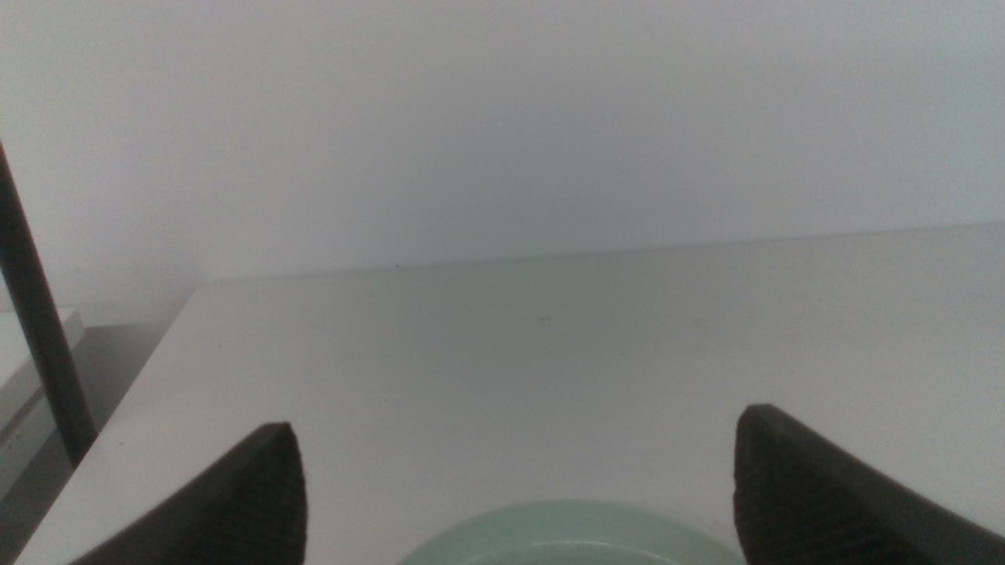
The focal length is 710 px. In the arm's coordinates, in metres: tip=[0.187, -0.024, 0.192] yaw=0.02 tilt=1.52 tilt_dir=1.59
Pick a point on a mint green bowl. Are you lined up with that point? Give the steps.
Mint green bowl: at (559, 532)
Spot straight below the gripper: below the picture
Error right in the picture ≈ 0.024 m
Error up in the picture ≈ 0.174 m
Picture right, in the arm's axes = (cos(yaw), sin(yaw)) = (cos(0.02), sin(0.02)) = (1.000, 0.020)
Picture up, in the arm's axes = (-sin(yaw), cos(yaw)) = (-0.020, 1.000)
Move = error right * picture right + error up * picture up = 0.024 * (1.000, 0.020) + 0.174 * (-0.020, 1.000) = (0.021, 0.174) m
Goal = tip + move = (0.187, -0.024) + (0.021, 0.174) = (0.208, 0.150) m
Length of the move = sqrt(0.021^2 + 0.174^2) = 0.175 m
Lined up (within 0.02 m)? 0.175 >= 0.02, so no
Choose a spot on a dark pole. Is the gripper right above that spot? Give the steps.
Dark pole: at (65, 407)
Spot straight below the gripper: below the picture
Error right in the picture ≈ -0.252 m
Error up in the picture ≈ 0.247 m
Picture right, in the arm's axes = (cos(yaw), sin(yaw)) = (cos(0.02), sin(0.02)) = (1.000, 0.020)
Picture up, in the arm's axes = (-sin(yaw), cos(yaw)) = (-0.020, 1.000)
Move = error right * picture right + error up * picture up = -0.252 * (1.000, 0.020) + 0.247 * (-0.020, 1.000) = (-0.257, 0.242) m
Goal = tip + move = (0.187, -0.024) + (-0.257, 0.242) = (-0.070, 0.218) m
Length of the move = sqrt((-0.257)^2 + 0.242^2) = 0.353 m
Lined up (within 0.02 m)? 0.353 >= 0.02, so no
